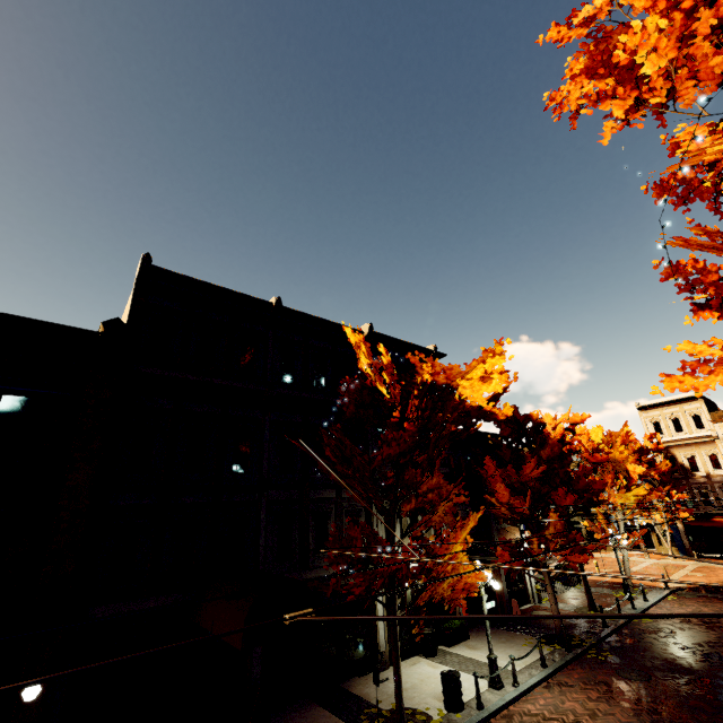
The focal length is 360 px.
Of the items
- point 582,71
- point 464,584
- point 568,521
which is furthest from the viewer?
point 568,521

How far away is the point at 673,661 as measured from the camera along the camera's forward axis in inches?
525

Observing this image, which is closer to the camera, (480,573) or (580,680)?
(480,573)

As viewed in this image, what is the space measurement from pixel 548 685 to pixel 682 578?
21.4 m

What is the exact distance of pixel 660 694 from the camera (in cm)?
1125

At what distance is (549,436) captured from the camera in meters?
16.6

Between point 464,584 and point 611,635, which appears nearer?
point 464,584

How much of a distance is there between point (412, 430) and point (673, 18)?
9369mm

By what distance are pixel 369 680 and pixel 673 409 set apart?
39400mm

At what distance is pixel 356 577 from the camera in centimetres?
934

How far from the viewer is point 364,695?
470 inches

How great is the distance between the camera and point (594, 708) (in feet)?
35.1

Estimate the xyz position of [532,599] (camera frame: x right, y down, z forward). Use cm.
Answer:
(1003, 1394, 2119)

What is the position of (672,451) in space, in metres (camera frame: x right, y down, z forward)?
(30.91, 8.92, 35.91)

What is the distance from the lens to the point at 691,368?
23.3 ft

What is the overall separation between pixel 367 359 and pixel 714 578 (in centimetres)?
3102

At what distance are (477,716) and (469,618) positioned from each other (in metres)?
11.6

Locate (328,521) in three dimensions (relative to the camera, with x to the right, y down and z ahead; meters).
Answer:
(-1.35, 6.49, 14.67)

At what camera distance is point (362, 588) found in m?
9.73

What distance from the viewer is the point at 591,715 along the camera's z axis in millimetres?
10375

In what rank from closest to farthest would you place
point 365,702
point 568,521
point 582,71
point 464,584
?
point 582,71 → point 464,584 → point 365,702 → point 568,521

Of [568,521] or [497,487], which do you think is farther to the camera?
[568,521]

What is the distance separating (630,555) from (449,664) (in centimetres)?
3247
